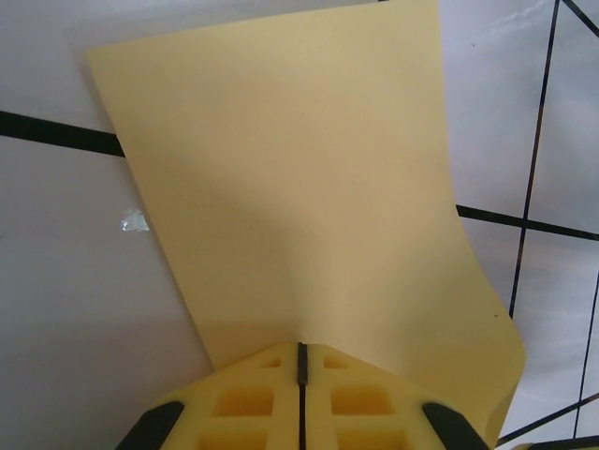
Operator: What's the range from the camera to the paper located at (299, 187)? (in centimetres) A rough figure will do. Reply in plain English.
Robot: Looking through the camera, the paper located at (299, 187) is about 9 cm away.
Operator: What's the range from the camera to the spot at (148, 77)? (in centimetres) A rough figure will do. Reply in plain English.
Robot: Looking through the camera, the spot at (148, 77) is about 7 cm away.
Operator: What's the range from the camera to the spot at (138, 16)? (in centimetres) A rough figure will do. Reply in plain English.
Robot: Looking through the camera, the spot at (138, 16) is about 7 cm away.
Operator: What's the range from the camera to the spot at (563, 189)? (in centimetres) A rough figure will do. Reply in plain English.
Robot: Looking through the camera, the spot at (563, 189) is about 18 cm away.
